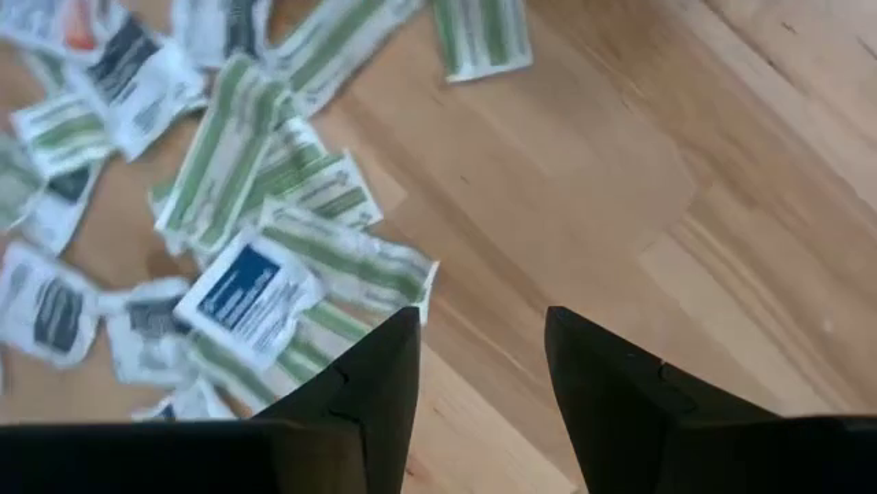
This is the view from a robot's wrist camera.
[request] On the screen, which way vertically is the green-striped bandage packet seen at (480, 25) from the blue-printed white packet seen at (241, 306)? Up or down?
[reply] Up
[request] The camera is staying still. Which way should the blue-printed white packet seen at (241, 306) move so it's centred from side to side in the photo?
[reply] Right
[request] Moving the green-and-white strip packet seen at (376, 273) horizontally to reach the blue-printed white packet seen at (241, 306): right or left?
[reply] Left
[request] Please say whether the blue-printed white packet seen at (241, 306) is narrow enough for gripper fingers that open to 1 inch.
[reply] No
